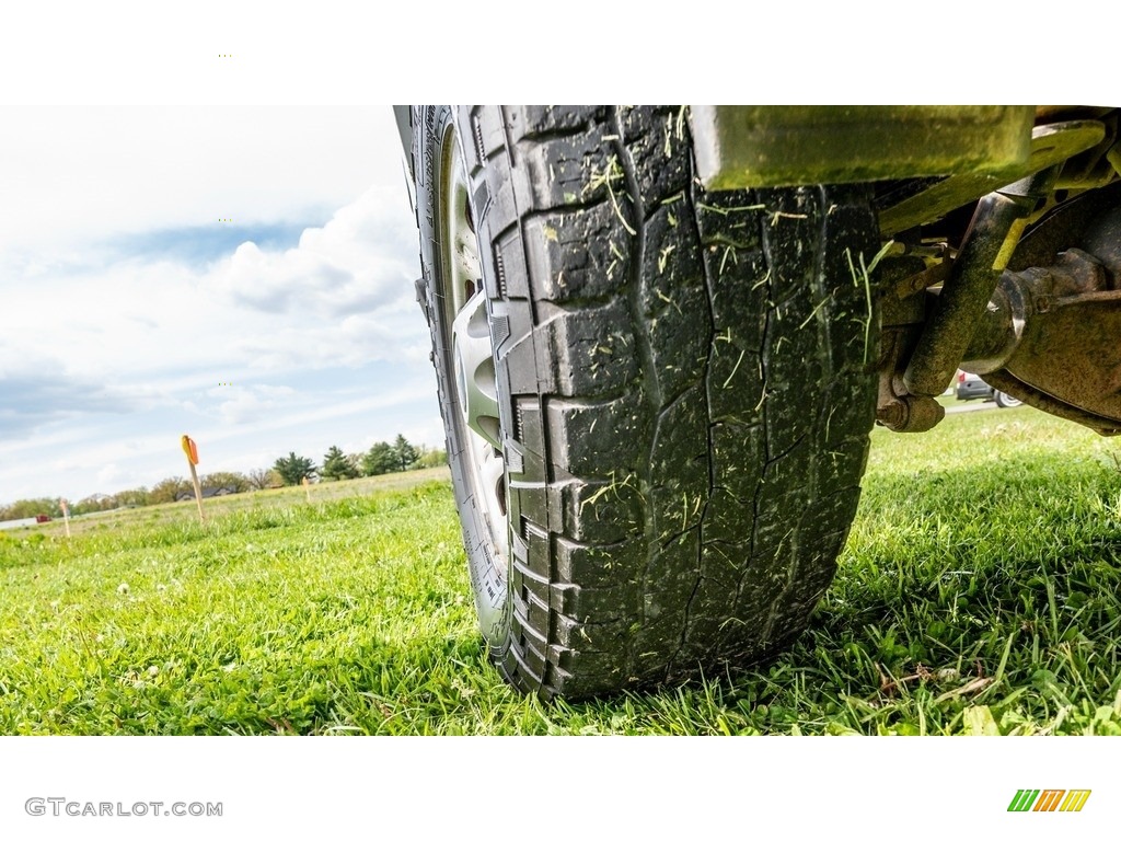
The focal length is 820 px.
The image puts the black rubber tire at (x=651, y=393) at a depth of 85.3 cm.
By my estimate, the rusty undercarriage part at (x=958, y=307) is 101.5 cm from the camera.
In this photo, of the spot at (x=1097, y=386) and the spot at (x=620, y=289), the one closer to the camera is the spot at (x=620, y=289).
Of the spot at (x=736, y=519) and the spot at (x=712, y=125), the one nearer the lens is the spot at (x=712, y=125).
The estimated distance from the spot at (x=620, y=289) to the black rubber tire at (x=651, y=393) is 11.4 cm.
